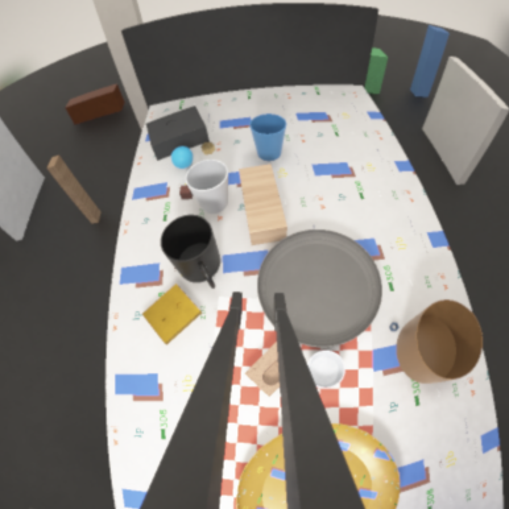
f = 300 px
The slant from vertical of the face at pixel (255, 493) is 65°.
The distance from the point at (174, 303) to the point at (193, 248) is 12.6 cm.
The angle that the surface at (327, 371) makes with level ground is 0°.
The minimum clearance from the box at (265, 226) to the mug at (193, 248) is 6.4 cm.
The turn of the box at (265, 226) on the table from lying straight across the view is 81°.
